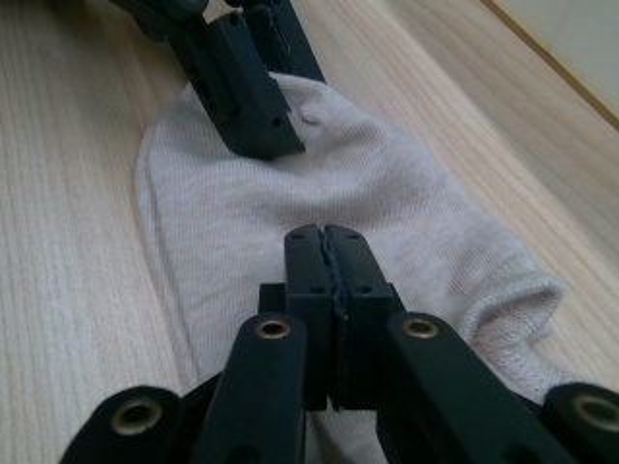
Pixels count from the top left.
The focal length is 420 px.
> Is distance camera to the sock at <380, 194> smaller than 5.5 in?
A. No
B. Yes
B
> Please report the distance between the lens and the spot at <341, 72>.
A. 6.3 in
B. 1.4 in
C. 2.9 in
A
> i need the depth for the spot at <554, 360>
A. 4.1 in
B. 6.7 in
A
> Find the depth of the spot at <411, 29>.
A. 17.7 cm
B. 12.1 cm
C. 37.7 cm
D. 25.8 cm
A
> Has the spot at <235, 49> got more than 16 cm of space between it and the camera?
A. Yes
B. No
B
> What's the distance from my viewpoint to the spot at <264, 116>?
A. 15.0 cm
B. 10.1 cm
B
